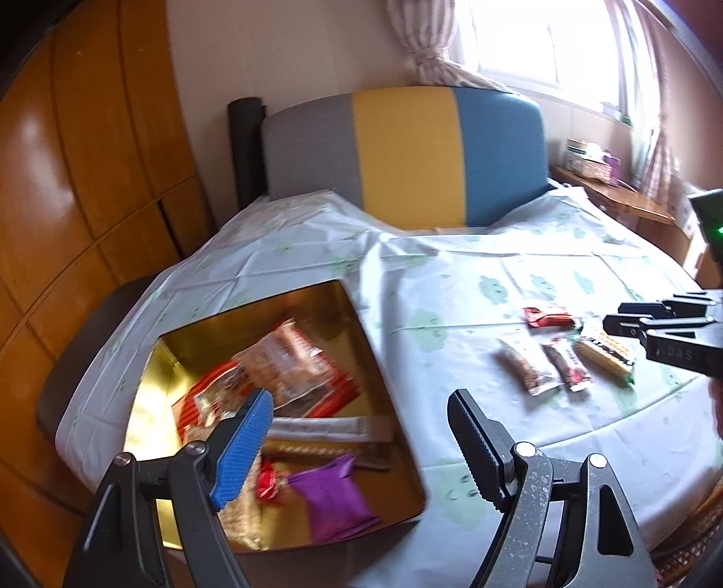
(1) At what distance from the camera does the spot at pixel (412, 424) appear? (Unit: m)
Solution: About 0.234 meters
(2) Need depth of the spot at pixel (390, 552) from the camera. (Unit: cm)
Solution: About 15.1 centimeters
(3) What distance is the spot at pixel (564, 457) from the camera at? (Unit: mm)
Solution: About 176 millimeters
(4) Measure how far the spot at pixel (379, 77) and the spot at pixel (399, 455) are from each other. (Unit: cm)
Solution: About 130.7 centimeters
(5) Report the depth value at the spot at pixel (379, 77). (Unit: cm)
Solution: About 85.8 centimeters
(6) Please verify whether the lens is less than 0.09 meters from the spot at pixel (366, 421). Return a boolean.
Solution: False
